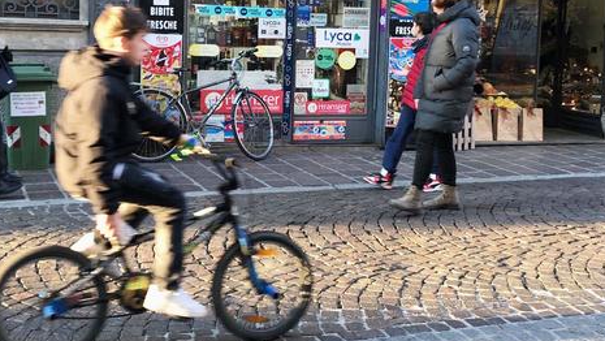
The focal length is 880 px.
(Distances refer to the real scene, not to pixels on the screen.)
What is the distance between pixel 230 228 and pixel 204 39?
6.46m

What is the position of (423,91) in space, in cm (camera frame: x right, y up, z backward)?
(105, 68, -772)

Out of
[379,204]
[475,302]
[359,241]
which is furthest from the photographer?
[379,204]

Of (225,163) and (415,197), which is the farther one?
(415,197)

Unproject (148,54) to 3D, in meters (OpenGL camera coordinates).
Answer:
(-1.77, 1.34, -10.08)

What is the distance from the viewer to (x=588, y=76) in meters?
13.4

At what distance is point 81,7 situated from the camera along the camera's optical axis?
974 cm

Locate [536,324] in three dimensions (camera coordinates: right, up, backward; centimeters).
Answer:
(131, -86, -512)

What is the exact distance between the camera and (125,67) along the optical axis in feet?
13.3

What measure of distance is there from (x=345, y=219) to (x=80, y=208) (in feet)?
7.40

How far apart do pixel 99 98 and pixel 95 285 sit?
932 mm

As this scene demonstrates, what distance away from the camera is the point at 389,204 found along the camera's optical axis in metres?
8.07

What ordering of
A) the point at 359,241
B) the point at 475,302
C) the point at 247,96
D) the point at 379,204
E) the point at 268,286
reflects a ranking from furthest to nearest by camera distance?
1. the point at 247,96
2. the point at 379,204
3. the point at 359,241
4. the point at 475,302
5. the point at 268,286

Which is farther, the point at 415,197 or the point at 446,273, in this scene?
the point at 415,197

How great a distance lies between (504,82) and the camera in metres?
12.8

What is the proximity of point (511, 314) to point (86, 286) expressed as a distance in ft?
8.24

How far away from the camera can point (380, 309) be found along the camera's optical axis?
5.24 meters

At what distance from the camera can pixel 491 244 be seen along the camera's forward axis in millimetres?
6856

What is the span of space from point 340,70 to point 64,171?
755cm

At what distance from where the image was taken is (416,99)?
8.16 meters

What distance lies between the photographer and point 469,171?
1016 centimetres

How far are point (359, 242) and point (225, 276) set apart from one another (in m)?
2.38

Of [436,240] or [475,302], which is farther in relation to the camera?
[436,240]
